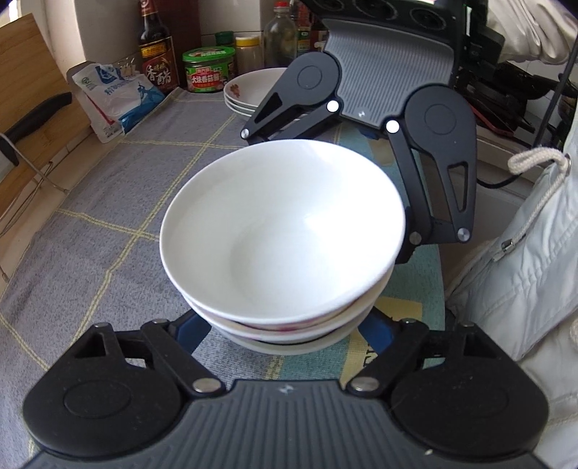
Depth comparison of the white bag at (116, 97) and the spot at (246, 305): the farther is the white bag at (116, 97).
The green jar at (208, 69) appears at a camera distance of 0.404 m.
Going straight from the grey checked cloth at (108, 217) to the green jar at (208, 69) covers 0.335 m.
